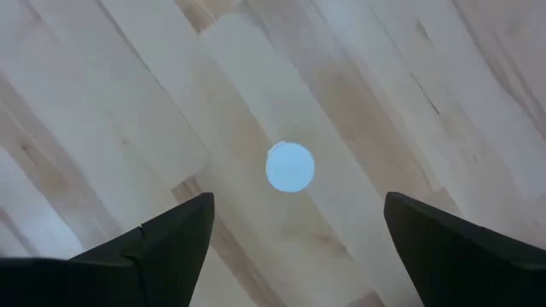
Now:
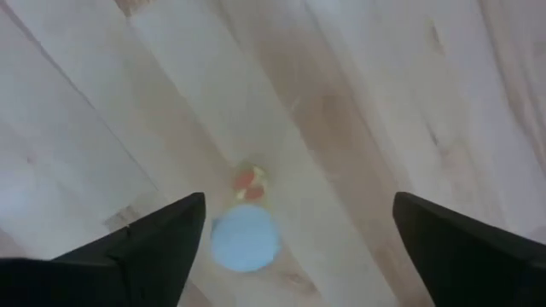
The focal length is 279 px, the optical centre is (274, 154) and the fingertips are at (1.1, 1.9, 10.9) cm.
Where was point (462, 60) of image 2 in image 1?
[448, 46]
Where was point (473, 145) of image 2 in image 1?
[470, 112]
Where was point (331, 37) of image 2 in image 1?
[343, 40]
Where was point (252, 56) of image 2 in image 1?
[286, 57]
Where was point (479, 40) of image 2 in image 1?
[458, 29]
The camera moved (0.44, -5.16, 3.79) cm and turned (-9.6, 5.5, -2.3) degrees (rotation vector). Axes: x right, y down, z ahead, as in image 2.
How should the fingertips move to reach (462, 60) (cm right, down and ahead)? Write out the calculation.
Match in image 1: (448, 46)
Lens distortion: small
Without the rotation = (448, 46) rotated by (9.6, -5.5, 2.3) degrees = (430, 3)
Disparity in y = 3 - 60 = -57 px
Pixels from centre = 3 - 154 = -151 px
Depth = (focal length * move down - pixels from centre * move ahead) / disparity = (279 * (-5.16) - (-151) * 3.79) / (-57) = (-1439.64 - (-572.29)) / (-57) = -867.35 / (-57) = 15.2 cm
Right of the camera ~ 10.4 cm
Down from the camera ~ -5.2 cm
From the fingertips = (right, down, depth) - fingertips = (10.4, -5.2, 15.2) - (1.1, 1.9, 10.9) = (9.3, -7.1, 4.3) cm
Would the fingertips close on that exact spot? no
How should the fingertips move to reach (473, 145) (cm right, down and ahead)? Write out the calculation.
Match in image 1: (470, 112)
Lens distortion: small
Without the rotation = (470, 112) rotated by (9.6, -5.5, 2.3) degrees = (441, 74)
Disparity in y = 74 - 145 = -71 px
Pixels from centre = 74 - 154 = -80 px
Depth = (focal length * move down - pixels from centre * move ahead) / disparity = (279 * (-5.16) - (-80) * 3.79) / (-71) = (-1439.64 - (-303.2)) / (-71) = -1136.44 / (-71) = 16.0 cm
Right of the camera ~ 11.6 cm
Down from the camera ~ -0.5 cm
From the fingertips = (right, down, depth) - fingertips = (11.6, -0.5, 16.0) - (1.1, 1.9, 10.9) = (10.5, -2.4, 5.1) cm
Would the fingertips close on that exact spot? no
